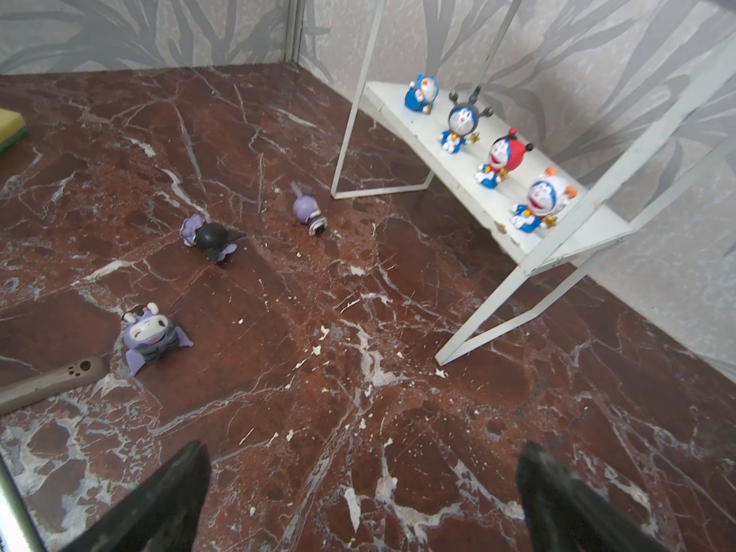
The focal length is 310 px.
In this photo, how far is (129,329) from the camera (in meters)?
0.250

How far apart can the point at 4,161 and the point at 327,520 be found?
50.4 cm

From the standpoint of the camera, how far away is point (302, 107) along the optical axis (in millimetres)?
653

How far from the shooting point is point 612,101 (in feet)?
1.665

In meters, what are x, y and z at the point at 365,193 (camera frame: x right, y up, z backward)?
(-0.006, 0.129, -0.523)

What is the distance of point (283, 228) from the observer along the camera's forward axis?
41.9 cm

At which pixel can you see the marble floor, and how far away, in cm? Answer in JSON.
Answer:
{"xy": [407, 382], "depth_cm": 33.6}

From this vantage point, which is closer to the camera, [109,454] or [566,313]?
[109,454]

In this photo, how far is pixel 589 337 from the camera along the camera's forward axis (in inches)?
18.84

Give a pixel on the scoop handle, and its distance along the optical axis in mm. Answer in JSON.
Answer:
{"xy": [25, 387], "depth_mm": 222}

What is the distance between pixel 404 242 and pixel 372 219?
61mm

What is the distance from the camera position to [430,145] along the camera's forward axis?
1.062ft

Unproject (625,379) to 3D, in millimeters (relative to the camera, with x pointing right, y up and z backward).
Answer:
(361, -136, -446)

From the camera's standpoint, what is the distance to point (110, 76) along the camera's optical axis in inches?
20.15

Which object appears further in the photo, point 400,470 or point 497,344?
point 497,344

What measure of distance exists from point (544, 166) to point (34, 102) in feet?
2.252

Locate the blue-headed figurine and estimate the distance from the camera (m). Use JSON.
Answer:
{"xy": [422, 91], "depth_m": 0.359}

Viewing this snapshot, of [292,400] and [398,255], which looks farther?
[398,255]

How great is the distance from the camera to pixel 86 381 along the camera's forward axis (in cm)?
24.1

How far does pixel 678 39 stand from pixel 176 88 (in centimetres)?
77.8
